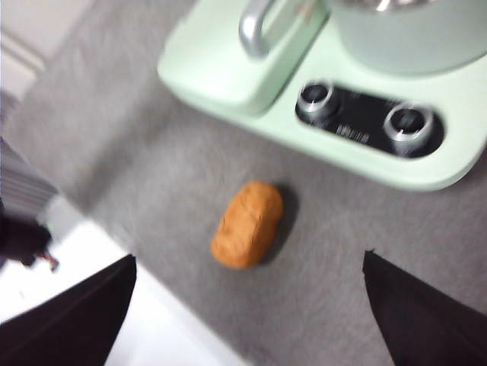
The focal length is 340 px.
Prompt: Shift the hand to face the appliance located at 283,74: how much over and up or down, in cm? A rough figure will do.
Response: right by 3, up by 5

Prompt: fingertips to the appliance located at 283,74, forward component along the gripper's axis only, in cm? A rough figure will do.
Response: 26

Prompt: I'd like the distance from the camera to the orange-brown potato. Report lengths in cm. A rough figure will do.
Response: 32

